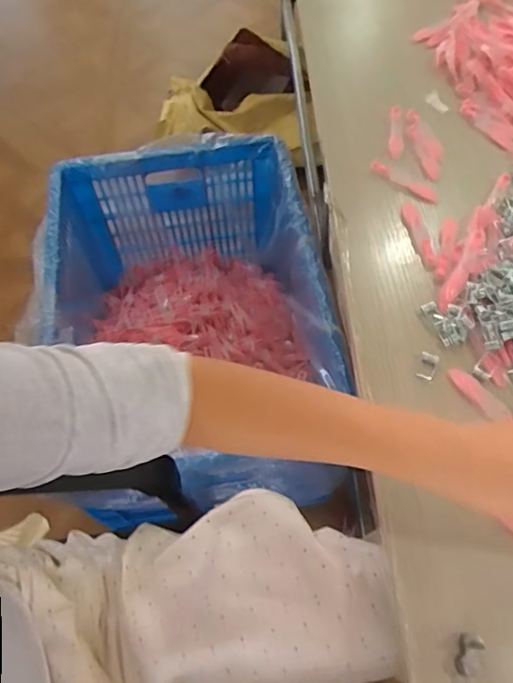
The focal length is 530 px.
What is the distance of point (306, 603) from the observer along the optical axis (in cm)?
39.7

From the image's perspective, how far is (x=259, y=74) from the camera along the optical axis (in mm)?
1578

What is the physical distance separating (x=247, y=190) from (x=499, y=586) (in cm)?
103.0

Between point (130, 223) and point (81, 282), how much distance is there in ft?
0.605

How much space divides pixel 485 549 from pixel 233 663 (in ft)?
0.696

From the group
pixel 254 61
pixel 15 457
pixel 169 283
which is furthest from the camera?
pixel 254 61

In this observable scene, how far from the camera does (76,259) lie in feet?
3.842

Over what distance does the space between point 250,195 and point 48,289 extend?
0.530 m

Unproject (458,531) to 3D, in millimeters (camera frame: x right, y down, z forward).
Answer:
(140, 132, 368)

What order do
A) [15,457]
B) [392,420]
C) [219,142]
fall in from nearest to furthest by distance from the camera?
[15,457] → [392,420] → [219,142]

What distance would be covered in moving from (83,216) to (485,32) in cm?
87.6

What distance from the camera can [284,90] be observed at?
5.345 feet

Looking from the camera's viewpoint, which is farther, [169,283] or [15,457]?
[169,283]

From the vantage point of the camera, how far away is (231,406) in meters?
0.352

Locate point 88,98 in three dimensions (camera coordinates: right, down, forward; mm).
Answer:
(-539, -781, 1701)

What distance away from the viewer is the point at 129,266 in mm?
1360

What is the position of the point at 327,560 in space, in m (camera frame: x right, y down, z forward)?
(0.055, 0.169, 0.410)

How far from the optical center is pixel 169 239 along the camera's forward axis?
4.341ft

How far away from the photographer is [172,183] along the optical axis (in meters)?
1.173

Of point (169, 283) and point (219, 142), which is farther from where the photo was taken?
point (169, 283)

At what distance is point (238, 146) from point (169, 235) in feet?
1.008

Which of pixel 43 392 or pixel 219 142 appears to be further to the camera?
pixel 219 142

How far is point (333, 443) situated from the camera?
34.0cm
